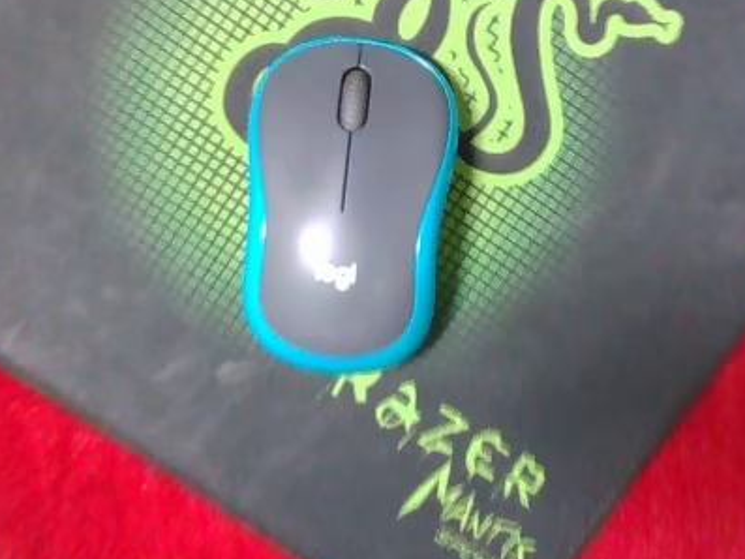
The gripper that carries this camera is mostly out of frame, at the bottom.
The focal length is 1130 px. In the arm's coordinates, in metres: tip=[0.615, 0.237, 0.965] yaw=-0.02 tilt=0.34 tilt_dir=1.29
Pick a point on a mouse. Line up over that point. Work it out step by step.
Mouse: at (353, 119)
Spot straight below the gripper: (359, 337)
Error right in the picture: about -0.001 m
Error up in the picture: about 0.060 m
Picture right, in the arm's axes = (cos(yaw), sin(yaw)) = (cos(-0.02), sin(-0.02)) = (1.000, -0.020)
Picture up, in the arm's axes = (-sin(yaw), cos(yaw)) = (0.020, 1.000)
Move = error right * picture right + error up * picture up = -0.001 * (1.000, -0.020) + 0.060 * (0.020, 1.000) = (0.000, 0.060) m
Goal = tip + move = (0.615, 0.237) + (0.000, 0.060) = (0.615, 0.297) m
Length of the move = sqrt(0.000^2 + 0.060^2) = 0.060 m
Already lined up (within 0.02 m)? 0.060 >= 0.02, so no
